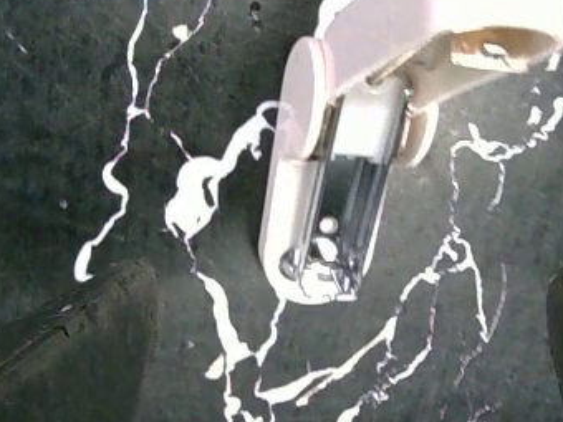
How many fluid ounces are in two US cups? Two US cups hold 16 US fluid ounces.
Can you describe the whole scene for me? A pale pinkish-white device with a shiny metal channel, which looks like a stapler, rests on a dark surface with white marble-like veins. Its upper part runs off toward the top right of the view. Dark gripper fingers show at the lower left and right edges.
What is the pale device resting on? A dark, white-veined surface
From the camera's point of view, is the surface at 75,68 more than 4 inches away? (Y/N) Y
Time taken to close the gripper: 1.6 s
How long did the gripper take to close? The gripper took 1.6 seconds to close.
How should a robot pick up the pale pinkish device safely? Grip it gently by its smooth outer sides and keep clear of the metal parts inside.
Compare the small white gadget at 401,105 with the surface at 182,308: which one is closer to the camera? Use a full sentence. Between the small white gadget at 401,105 and the surface at 182,308, the one that comes first in depth is the small white gadget at 401,105.
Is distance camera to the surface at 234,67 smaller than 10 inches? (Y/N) Y
